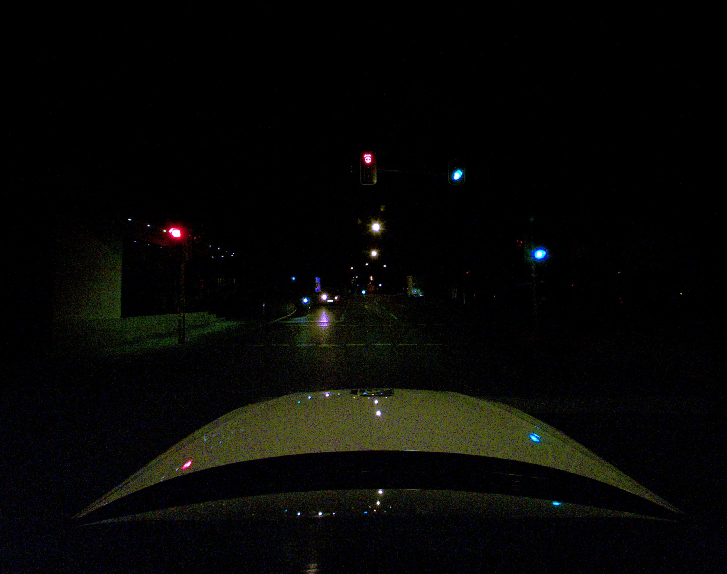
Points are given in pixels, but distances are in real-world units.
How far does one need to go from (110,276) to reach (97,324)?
122 centimetres

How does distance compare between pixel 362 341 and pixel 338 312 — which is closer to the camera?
pixel 362 341

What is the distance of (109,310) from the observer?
7005 mm

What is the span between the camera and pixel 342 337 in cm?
850

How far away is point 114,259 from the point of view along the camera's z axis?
7149mm

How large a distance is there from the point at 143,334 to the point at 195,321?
2305mm

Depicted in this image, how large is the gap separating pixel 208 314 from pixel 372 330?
7002mm

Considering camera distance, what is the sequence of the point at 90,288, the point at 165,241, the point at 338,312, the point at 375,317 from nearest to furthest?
the point at 90,288 → the point at 165,241 → the point at 375,317 → the point at 338,312

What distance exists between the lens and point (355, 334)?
9.02 metres

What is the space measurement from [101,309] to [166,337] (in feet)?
6.15

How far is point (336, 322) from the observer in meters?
12.2

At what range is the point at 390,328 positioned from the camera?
34.0 ft

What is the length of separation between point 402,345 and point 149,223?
7.19m

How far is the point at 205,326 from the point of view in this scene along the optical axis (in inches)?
422

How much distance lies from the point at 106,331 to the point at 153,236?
3.05 meters

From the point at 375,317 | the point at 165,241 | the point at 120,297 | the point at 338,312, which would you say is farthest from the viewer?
the point at 338,312

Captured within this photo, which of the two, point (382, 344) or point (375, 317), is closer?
point (382, 344)

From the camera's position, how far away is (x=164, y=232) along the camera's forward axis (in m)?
7.90

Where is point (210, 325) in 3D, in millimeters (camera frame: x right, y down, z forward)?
(-6263, 1572, 10748)

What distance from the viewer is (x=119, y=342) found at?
23.8 ft

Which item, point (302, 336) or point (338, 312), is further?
point (338, 312)

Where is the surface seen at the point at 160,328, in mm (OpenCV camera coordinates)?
(-6581, 1336, 8586)

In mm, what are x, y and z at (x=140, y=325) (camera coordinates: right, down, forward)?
(-6660, 1167, 7946)
